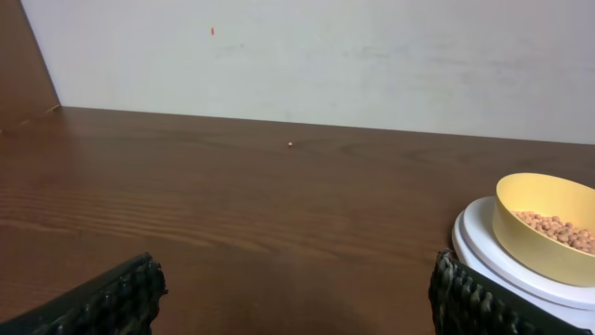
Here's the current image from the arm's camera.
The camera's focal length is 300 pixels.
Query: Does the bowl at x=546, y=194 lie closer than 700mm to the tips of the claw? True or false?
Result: true
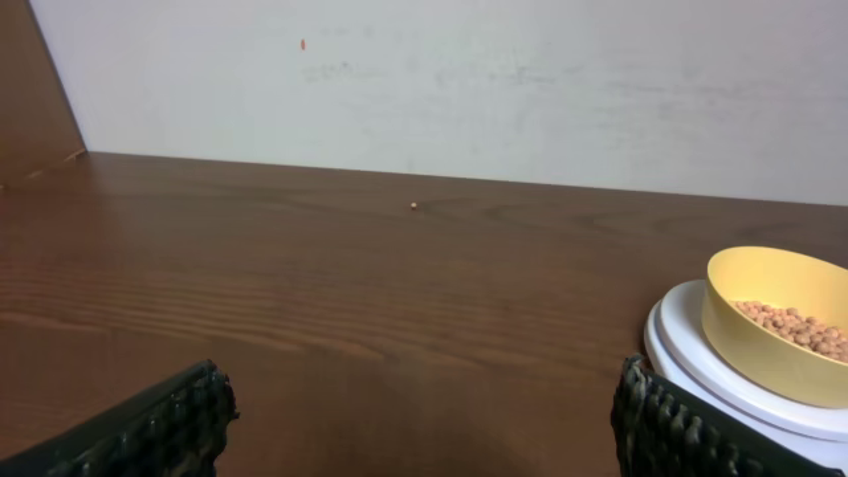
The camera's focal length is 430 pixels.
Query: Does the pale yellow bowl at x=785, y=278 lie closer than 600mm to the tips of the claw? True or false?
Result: true
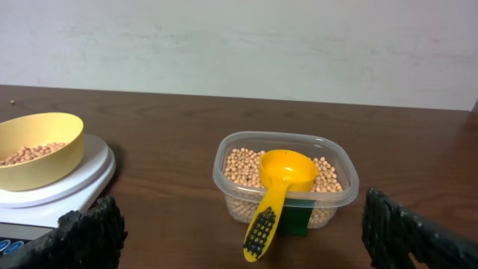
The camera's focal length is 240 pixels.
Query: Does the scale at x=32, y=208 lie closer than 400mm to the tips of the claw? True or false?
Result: true
